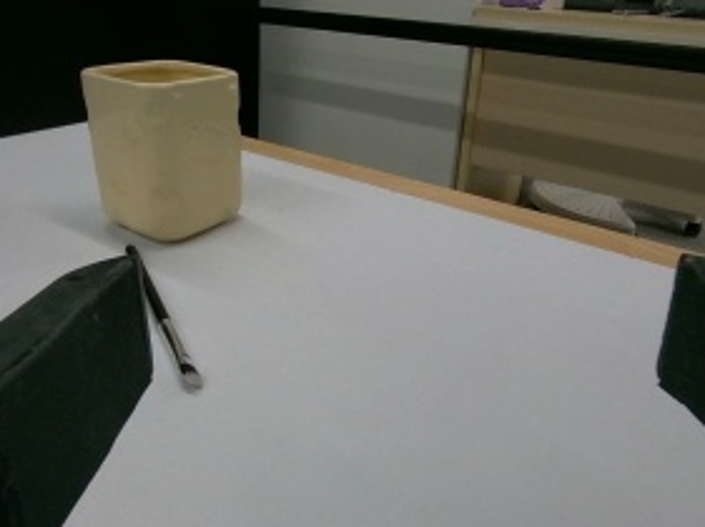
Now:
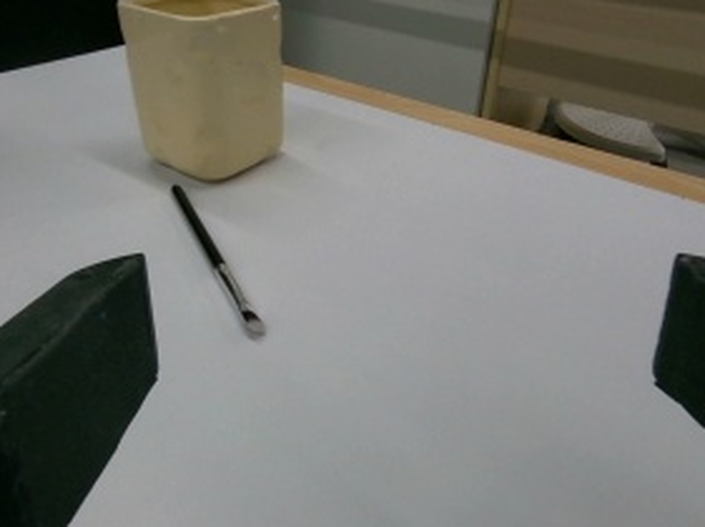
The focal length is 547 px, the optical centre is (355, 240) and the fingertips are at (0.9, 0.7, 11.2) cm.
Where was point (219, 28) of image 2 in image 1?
[175, 94]
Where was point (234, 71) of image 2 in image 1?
[190, 135]
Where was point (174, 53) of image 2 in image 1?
[132, 117]
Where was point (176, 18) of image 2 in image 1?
[135, 85]
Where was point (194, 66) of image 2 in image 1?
[151, 129]
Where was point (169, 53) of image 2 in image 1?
[127, 117]
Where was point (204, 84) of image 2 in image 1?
[159, 145]
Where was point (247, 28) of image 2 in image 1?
[203, 95]
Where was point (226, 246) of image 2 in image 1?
[172, 302]
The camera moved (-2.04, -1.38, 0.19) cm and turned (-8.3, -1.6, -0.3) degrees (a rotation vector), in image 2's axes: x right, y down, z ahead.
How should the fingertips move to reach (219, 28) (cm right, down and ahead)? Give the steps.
Match in image 1: (175, 94)
Lens distortion: small
Without the rotation = (175, 94) rotated by (8.3, 1.6, 0.3) degrees = (184, 6)
Shift in x = 184 - 219 = -35 px
Pixels from centre = 184 - 355 = -171 px
Depth = (focal length * move right - pixels from centre * move ahead) / shift = (547 * (-2.04) - (-171) * 0.19) / (-35) = (-1115.88 - (-32.49)) / (-35) = -1083.39 / (-35) = 31.0 cm
Right of the camera = (x - centre x) * depth / focal length = (219 - 355) * 31.0 / 547 = -7.7 cm
Down from the camera = (y - centre y) * depth / focal length = (28 - 240) * 31.0 / 547 = -12.0 cm
From the fingertips = (right, down, depth) - fingertips = (-7.7, -12.0, 31.0) - (0.9, 0.7, 11.2) = (-8.6, -12.7, 19.8) cm
Between the fingers? no
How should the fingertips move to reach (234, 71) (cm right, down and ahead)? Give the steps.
Match in image 1: (190, 135)
Lens distortion: small
Without the rotation = (190, 135) rotated by (8.3, 1.6, 0.3) degrees = (201, 50)
Shift in x = 201 - 234 = -33 px
Pixels from centre = 201 - 355 = -154 px
Depth = (focal length * move right - pixels from centre * move ahead) / shift = (547 * (-2.04) - (-154) * 0.19) / (-33) = (-1115.88 - (-29.26)) / (-33) = -1086.62 / (-33) = 32.9 cm
Right of the camera = (x - centre x) * depth / focal length = (234 - 355) * 32.9 / 547 = -7.3 cm
Down from the camera = (y - centre y) * depth / focal length = (71 - 240) * 32.9 / 547 = -10.2 cm
From the fingertips = (right, down, depth) - fingertips = (-7.3, -10.2, 32.9) - (0.9, 0.7, 11.2) = (-8.2, -10.9, 21.7) cm
Between the fingers? no
